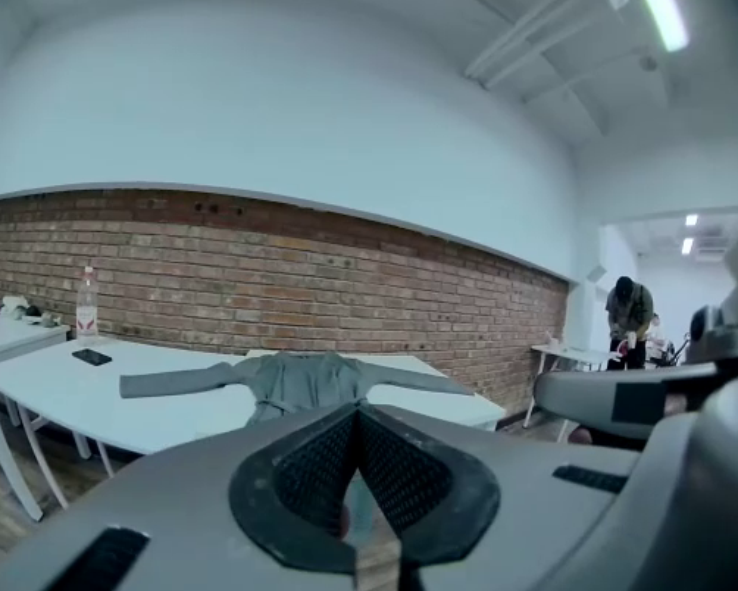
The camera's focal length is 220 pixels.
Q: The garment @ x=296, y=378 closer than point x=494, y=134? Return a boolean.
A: True
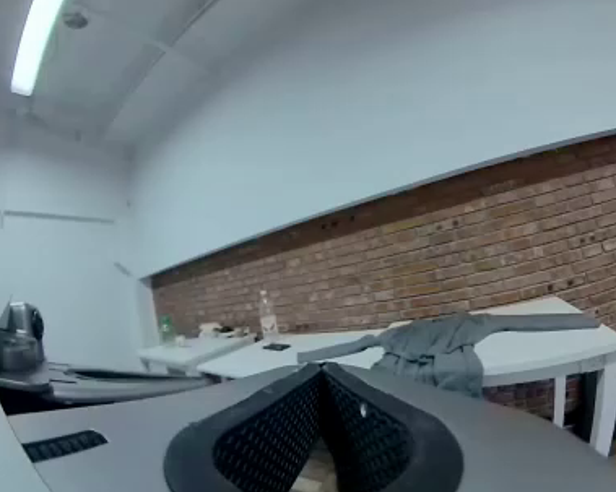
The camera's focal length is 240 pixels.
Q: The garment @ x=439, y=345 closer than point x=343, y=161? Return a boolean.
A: True
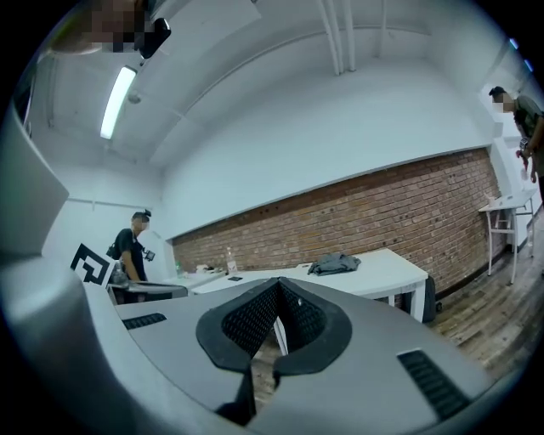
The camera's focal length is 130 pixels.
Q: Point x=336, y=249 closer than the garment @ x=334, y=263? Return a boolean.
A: False
